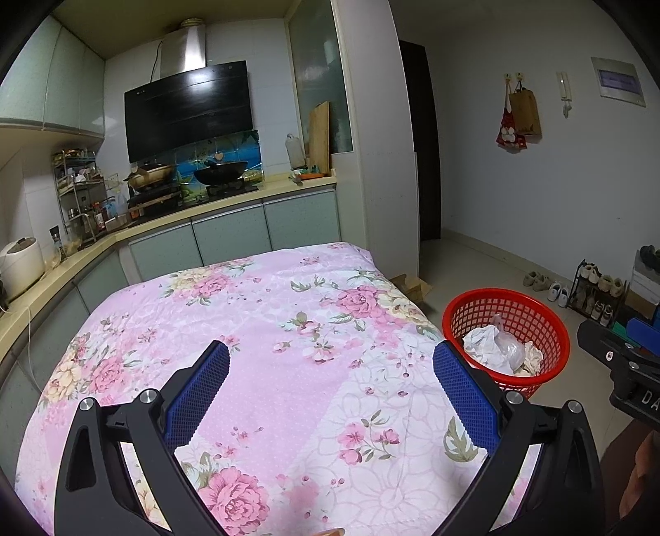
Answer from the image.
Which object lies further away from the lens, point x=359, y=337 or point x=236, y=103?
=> point x=236, y=103
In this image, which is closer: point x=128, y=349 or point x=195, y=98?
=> point x=128, y=349
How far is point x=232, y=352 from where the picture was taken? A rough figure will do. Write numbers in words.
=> twelve inches
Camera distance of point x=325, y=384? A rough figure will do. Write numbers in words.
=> nine inches
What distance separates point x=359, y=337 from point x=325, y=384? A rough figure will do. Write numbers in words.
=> three inches
